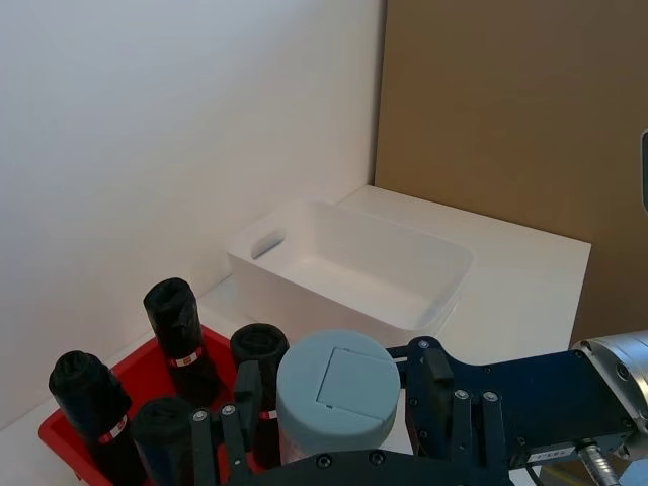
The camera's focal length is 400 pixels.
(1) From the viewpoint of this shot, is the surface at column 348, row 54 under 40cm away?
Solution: nope
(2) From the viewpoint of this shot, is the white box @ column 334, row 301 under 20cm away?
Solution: nope
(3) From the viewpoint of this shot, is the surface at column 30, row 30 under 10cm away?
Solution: nope
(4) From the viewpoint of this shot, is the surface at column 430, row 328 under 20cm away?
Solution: nope
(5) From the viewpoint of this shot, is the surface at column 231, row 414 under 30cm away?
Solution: yep
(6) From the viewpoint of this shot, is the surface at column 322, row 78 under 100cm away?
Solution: yep
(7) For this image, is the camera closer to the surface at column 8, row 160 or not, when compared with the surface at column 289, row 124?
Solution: yep
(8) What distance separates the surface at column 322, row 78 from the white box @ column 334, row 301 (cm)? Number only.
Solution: 45.9
